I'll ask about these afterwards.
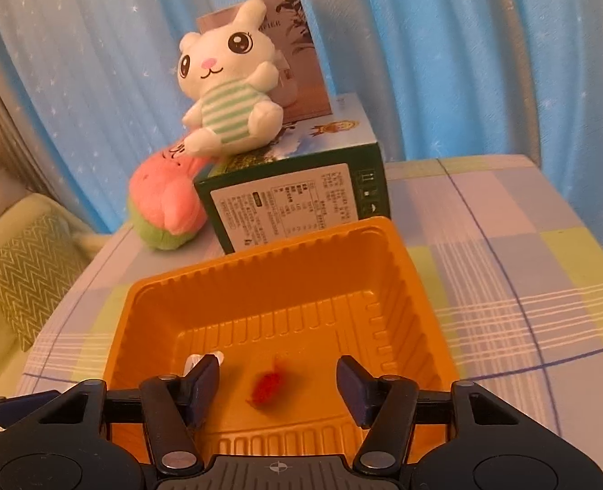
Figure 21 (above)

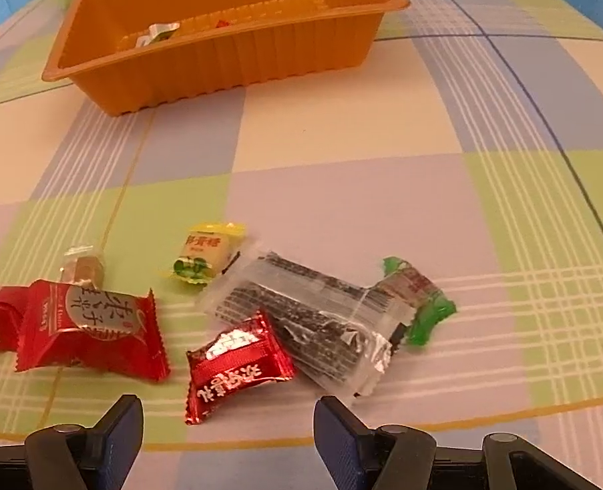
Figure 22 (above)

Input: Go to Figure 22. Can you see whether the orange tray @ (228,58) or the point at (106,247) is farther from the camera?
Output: The farther one is the orange tray @ (228,58).
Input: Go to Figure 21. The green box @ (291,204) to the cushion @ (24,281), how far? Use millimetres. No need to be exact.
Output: Roughly 1062 millimetres.
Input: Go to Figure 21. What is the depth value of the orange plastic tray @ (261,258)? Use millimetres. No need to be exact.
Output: The orange plastic tray @ (261,258) sits about 311 millimetres away.
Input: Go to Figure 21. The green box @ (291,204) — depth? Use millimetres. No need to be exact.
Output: It's roughly 364 millimetres from the lens.
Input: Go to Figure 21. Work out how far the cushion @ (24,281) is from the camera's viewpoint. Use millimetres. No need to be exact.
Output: The cushion @ (24,281) sits about 865 millimetres away.
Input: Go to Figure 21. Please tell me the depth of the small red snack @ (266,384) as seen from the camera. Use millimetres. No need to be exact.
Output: About 265 millimetres.
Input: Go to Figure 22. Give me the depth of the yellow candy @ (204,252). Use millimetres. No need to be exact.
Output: That's 249 millimetres.
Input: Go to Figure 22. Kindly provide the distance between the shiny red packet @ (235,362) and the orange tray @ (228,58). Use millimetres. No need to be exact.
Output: Just about 243 millimetres.
